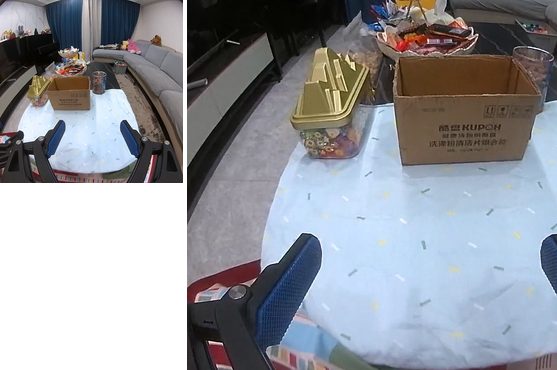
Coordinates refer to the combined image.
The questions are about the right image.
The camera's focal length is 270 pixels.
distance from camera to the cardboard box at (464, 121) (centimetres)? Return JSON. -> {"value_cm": 39.5}
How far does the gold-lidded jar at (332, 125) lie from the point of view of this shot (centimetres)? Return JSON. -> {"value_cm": 46.8}
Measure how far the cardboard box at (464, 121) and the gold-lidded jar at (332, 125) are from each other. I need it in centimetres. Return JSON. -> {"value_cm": 22.9}
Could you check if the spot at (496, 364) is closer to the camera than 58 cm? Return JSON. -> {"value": true}
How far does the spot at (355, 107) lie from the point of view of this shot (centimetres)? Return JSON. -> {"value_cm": 49.6}
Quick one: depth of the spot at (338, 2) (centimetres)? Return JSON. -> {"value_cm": 220.6}
